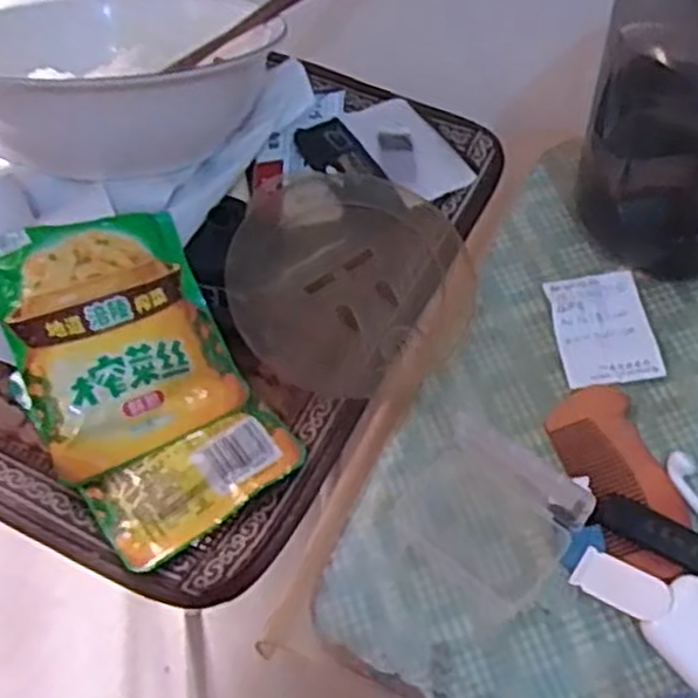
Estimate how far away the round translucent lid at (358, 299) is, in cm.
51.0
